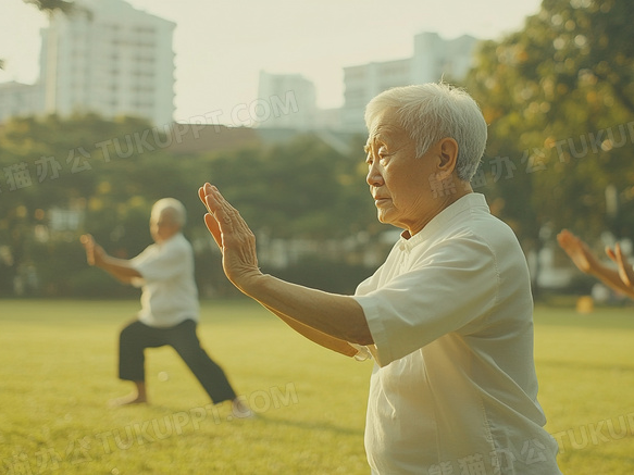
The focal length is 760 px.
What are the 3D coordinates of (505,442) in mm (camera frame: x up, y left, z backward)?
(-606, -554, -2218)

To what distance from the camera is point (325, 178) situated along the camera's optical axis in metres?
38.5

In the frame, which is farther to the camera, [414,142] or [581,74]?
[581,74]

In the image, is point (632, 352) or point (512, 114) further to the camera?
point (512, 114)

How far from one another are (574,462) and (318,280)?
100 ft

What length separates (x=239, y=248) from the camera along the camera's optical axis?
212 cm

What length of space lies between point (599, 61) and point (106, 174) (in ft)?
73.5

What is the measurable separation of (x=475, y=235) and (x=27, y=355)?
10847 millimetres

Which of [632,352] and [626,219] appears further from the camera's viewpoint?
[626,219]

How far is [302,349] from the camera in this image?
13.9 metres

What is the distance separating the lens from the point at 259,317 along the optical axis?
74.9 feet

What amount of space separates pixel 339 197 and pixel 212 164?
6422 mm

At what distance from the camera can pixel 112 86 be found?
56490mm

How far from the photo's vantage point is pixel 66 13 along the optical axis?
26.2 feet

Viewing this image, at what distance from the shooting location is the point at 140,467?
532 centimetres

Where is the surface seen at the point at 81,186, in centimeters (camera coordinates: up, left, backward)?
(223, 1027, -3361)

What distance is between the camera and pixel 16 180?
31.4 meters

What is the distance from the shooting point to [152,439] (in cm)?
621

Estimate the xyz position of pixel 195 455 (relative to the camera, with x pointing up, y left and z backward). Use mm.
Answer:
(-1605, 892, -5626)

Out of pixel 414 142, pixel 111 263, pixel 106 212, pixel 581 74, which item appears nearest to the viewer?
pixel 414 142

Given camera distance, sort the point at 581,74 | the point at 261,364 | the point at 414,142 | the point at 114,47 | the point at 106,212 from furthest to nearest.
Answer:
1. the point at 114,47
2. the point at 106,212
3. the point at 581,74
4. the point at 261,364
5. the point at 414,142

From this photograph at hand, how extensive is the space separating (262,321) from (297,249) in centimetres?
1649

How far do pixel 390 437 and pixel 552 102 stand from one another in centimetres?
2051
